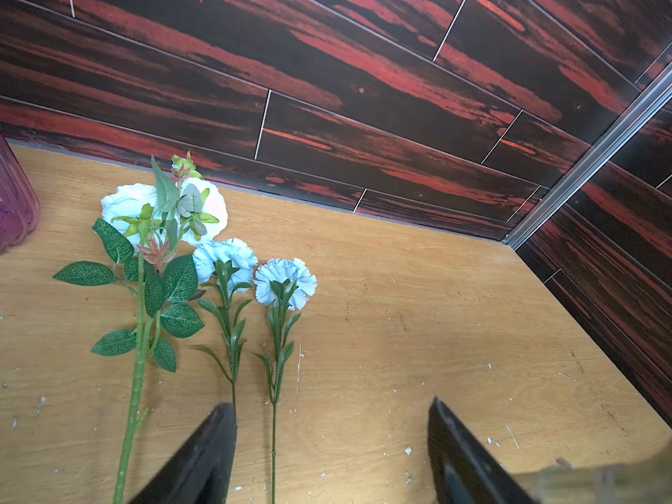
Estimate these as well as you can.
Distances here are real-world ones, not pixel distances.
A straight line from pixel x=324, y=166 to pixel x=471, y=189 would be 35.7 centimeters long.
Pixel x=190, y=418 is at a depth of 23.0 centimeters.
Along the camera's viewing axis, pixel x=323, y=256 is 44.5 centimeters out.
